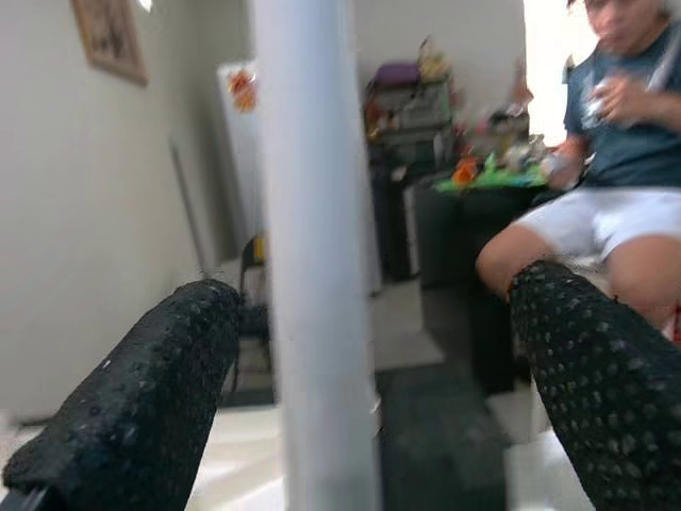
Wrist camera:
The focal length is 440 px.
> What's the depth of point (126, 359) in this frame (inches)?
2.5 in
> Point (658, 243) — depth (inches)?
35.3 in
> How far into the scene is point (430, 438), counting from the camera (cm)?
53.1 cm
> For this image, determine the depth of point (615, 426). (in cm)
6.4 cm
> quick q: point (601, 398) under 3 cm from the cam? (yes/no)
no
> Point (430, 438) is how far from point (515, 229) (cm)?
77.6 cm
